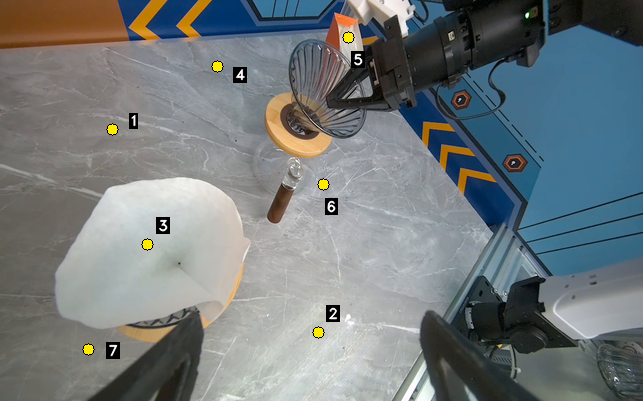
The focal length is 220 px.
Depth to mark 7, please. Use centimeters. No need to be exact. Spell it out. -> twenty-four centimetres
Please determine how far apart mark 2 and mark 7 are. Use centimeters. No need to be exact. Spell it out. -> twenty-seven centimetres
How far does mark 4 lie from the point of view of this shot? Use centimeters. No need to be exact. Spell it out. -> forty-six centimetres
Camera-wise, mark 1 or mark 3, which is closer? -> mark 3
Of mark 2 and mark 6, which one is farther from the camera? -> mark 6
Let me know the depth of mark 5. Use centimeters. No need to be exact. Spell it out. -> forty-seven centimetres
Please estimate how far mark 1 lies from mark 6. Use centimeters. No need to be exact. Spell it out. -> thirty-five centimetres
